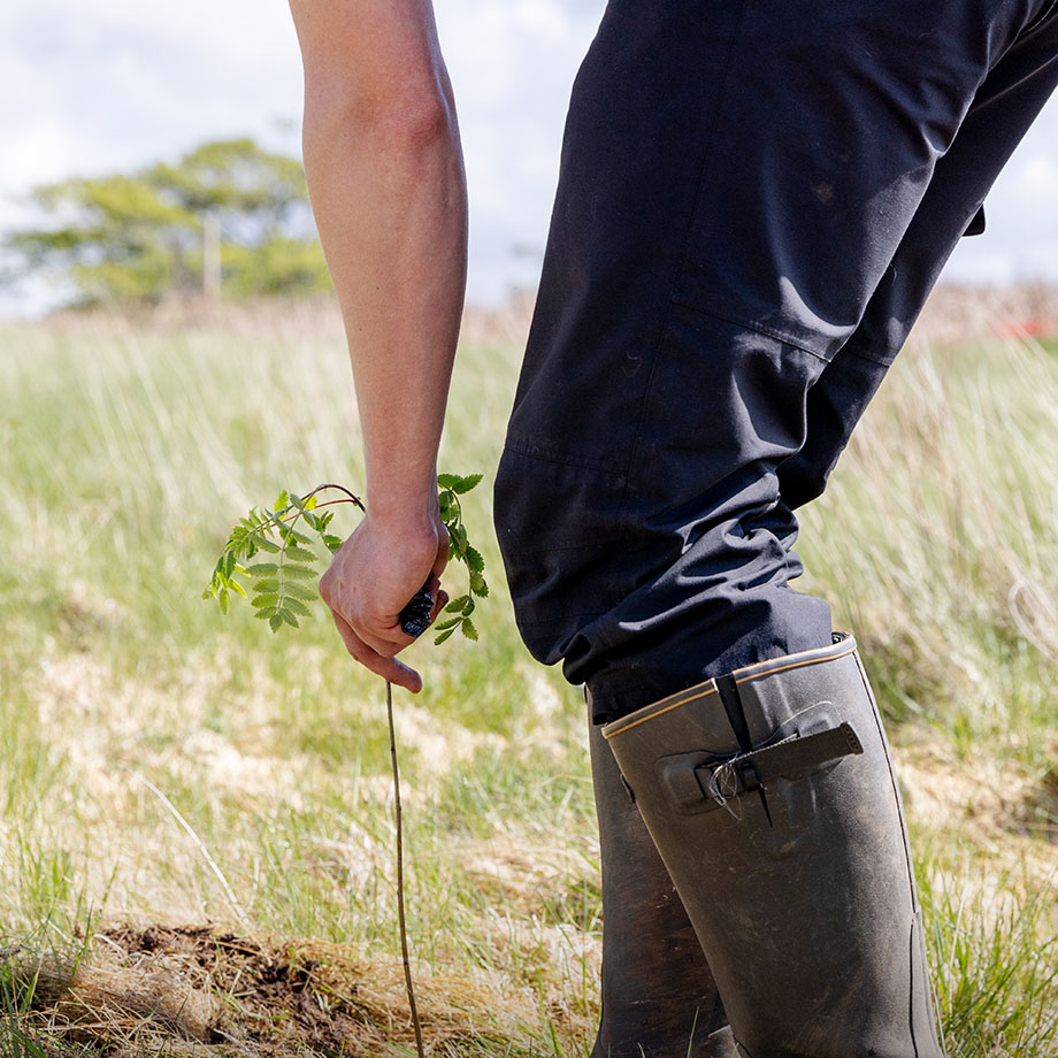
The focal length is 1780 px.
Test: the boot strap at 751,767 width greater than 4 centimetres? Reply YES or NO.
NO
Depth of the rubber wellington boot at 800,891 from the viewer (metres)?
1.218 metres.
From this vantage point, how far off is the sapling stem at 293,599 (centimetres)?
144.6 centimetres, roughly.
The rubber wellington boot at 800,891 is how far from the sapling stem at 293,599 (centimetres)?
The distance is about 47.6 centimetres.
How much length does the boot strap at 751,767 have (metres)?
Estimated 0.133 metres.
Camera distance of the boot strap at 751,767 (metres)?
That's 1.197 metres.
